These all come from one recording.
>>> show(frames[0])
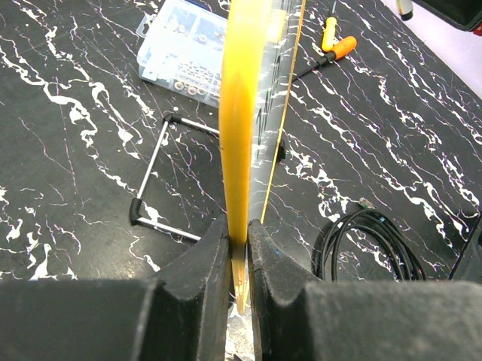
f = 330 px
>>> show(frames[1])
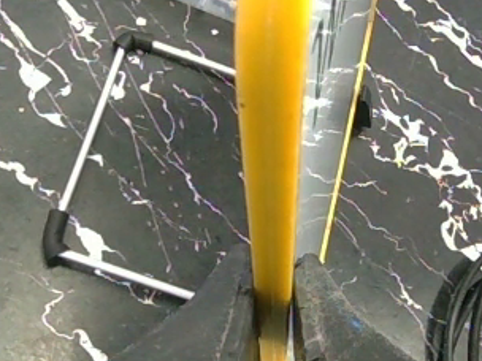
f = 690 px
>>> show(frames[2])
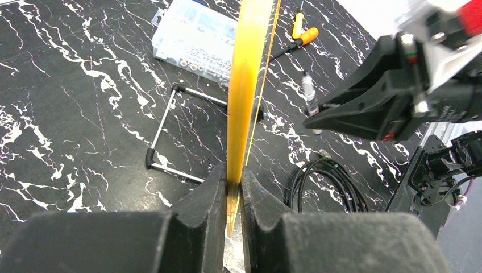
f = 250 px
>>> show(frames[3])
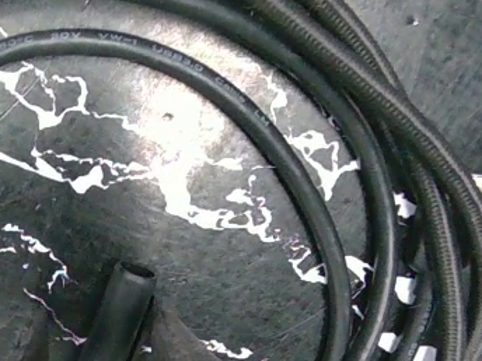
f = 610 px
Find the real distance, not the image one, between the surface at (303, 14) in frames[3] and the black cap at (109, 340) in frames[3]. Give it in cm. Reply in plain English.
Best guess: 8.5 cm.
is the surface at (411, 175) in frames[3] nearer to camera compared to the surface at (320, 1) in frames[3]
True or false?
False
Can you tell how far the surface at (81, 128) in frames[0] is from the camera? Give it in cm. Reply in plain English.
I'd say 39.0 cm.
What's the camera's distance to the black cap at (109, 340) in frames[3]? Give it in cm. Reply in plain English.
Roughly 14.4 cm.
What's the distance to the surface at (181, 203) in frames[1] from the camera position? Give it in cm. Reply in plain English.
I'd say 40.6 cm.
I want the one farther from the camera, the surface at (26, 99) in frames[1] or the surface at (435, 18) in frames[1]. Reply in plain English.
It would be the surface at (435, 18) in frames[1].
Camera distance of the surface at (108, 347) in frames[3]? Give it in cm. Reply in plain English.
I'd say 14.5 cm.
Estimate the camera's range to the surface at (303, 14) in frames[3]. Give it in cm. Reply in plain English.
Depth: 13.1 cm.
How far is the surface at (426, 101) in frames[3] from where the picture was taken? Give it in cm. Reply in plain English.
16.1 cm.
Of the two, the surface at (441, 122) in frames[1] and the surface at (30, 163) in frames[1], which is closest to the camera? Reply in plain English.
The surface at (30, 163) in frames[1] is nearer.
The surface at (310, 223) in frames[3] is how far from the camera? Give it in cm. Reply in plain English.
15.5 cm, roughly.
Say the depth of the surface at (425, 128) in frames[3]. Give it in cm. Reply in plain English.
Depth: 14.0 cm.
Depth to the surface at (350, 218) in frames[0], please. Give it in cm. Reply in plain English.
Maybe 44.6 cm.
